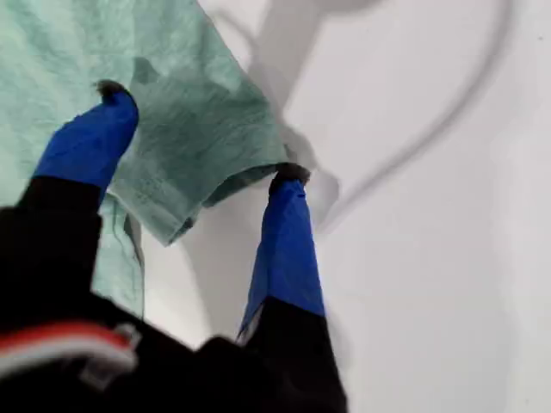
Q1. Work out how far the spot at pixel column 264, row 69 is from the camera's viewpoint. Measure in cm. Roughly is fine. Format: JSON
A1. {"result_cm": 19}

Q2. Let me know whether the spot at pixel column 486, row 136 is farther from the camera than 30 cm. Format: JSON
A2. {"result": false}

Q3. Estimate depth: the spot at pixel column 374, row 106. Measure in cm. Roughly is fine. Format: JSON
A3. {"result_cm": 18}

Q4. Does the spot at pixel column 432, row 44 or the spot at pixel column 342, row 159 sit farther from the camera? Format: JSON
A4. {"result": "spot at pixel column 342, row 159"}

